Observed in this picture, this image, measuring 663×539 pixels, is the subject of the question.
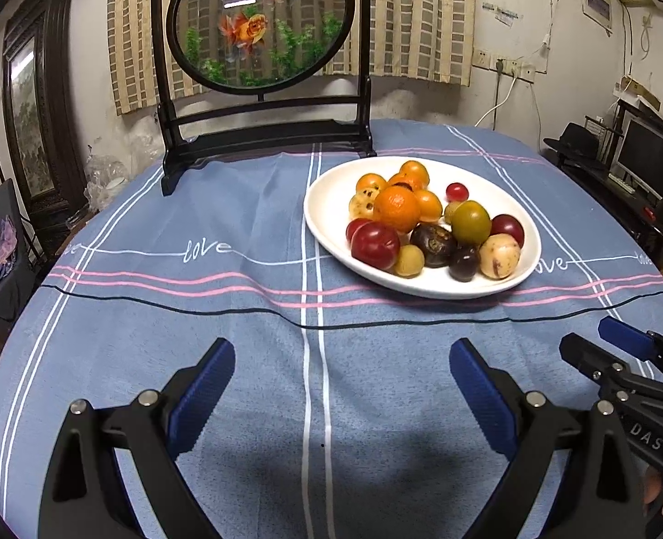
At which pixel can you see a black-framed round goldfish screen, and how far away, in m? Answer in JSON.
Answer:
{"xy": [261, 30], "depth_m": 0.304}

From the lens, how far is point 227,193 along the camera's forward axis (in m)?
0.360

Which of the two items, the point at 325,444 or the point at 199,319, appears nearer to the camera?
the point at 325,444

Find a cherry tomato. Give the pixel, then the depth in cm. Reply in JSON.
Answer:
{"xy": [456, 191], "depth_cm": 30.2}

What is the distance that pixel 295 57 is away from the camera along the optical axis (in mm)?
343

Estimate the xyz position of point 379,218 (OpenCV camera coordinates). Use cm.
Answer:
(4.2, -4.4, 24.1)

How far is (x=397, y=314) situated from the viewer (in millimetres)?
211

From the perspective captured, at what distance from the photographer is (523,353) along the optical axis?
17.5 cm

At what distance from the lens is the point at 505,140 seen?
1.676 feet

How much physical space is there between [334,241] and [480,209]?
0.137 meters

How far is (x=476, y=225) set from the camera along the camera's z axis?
0.217 metres

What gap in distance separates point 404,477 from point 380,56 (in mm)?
1071

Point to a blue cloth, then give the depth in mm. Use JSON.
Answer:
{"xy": [203, 291], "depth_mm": 231}

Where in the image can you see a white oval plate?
[332,236]

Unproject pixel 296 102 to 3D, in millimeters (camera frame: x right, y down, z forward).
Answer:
(-58, -268, 394)

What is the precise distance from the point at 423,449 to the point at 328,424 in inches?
2.37

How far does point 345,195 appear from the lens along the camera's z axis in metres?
0.324

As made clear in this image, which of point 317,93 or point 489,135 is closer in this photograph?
point 489,135

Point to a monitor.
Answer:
(653, 158)

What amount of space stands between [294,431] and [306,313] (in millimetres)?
95

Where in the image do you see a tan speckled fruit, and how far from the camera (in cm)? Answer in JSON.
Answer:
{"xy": [499, 255], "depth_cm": 20.5}

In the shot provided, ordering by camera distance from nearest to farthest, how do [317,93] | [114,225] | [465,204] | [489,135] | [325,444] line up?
[325,444] → [465,204] → [114,225] → [489,135] → [317,93]

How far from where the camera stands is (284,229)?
294mm
